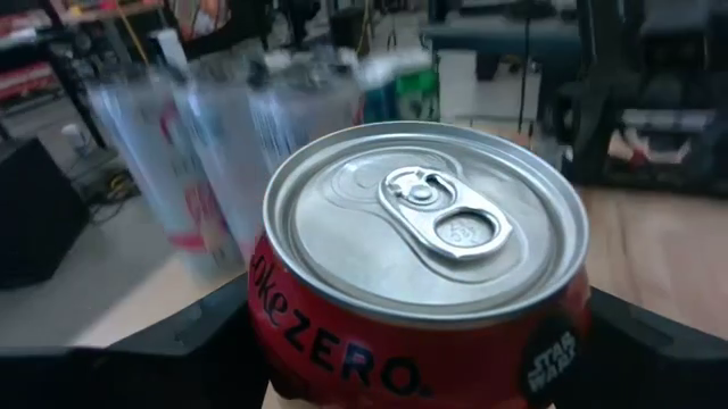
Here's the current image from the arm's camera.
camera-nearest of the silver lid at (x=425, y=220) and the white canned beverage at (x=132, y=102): The silver lid.
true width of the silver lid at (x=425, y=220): 5.8 cm.
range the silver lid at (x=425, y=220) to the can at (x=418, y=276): 1.1 cm.
